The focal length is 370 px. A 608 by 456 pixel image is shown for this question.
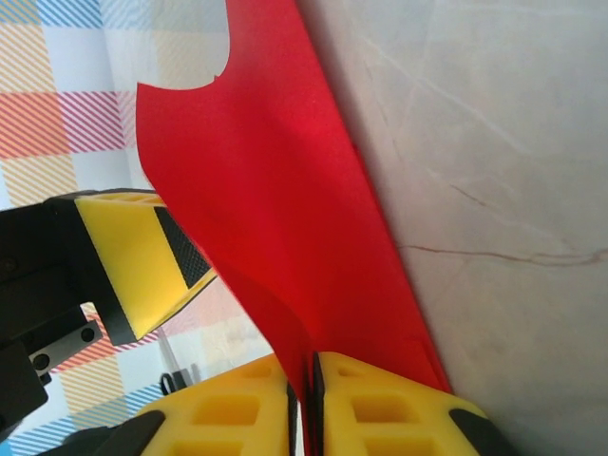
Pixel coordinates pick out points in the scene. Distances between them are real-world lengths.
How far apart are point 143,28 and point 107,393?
623mm

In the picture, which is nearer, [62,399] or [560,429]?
[560,429]

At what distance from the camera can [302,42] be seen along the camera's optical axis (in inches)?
3.34

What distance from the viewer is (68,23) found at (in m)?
0.515

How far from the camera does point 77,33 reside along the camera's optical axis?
52.2 cm

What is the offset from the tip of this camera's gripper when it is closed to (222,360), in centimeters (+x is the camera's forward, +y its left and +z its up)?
(14.9, 5.1, -5.0)

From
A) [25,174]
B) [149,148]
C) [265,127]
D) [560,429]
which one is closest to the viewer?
[560,429]

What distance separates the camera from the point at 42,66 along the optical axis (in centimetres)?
51.2

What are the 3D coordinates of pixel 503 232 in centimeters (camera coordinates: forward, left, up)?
(5.5, -3.0, 0.0)

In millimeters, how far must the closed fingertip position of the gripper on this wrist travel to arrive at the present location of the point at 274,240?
35

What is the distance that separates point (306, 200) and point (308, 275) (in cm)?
1.9

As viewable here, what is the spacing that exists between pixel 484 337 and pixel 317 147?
5.1 centimetres

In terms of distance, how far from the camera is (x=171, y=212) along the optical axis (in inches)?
4.65

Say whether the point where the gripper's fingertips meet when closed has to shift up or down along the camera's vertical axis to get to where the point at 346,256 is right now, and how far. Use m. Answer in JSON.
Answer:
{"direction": "up", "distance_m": 0.029}

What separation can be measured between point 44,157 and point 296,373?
0.600m

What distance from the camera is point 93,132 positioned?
0.556 meters

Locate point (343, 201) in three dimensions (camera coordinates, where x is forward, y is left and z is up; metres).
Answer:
(0.081, -0.010, 0.006)

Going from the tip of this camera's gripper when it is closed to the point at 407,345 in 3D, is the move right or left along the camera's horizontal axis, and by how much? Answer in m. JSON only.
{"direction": "right", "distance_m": 0.020}

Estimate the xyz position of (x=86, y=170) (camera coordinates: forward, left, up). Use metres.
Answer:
(0.563, 0.323, 0.090)

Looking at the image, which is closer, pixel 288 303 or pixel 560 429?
pixel 560 429

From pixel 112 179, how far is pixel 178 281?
527mm

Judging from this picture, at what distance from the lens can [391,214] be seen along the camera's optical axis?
2.96 inches

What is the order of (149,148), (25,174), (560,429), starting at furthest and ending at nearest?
(25,174) → (149,148) → (560,429)

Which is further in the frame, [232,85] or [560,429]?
[232,85]

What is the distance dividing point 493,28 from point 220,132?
8.2 centimetres

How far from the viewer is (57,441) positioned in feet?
2.037

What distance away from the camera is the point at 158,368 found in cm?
68.3
